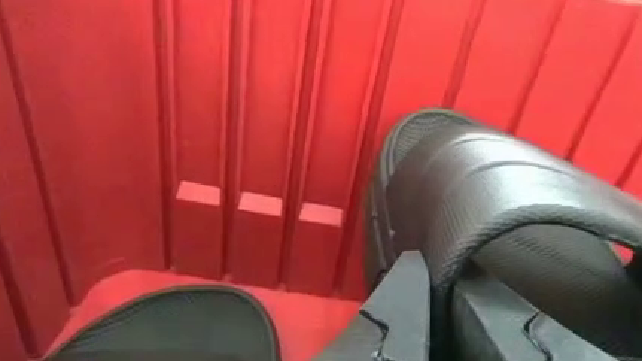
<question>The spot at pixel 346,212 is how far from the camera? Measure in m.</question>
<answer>Roughly 0.257 metres.</answer>
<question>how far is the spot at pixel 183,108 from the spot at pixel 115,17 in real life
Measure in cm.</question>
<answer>Roughly 4.8 centimetres.</answer>
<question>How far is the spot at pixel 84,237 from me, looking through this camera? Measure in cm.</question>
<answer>Roughly 26.6 centimetres.</answer>
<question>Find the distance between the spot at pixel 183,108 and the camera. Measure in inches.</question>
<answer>Roughly 9.4 inches.</answer>
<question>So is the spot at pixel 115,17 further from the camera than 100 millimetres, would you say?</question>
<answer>Yes.</answer>
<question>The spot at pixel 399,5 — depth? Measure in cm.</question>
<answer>Roughly 19.3 centimetres.</answer>
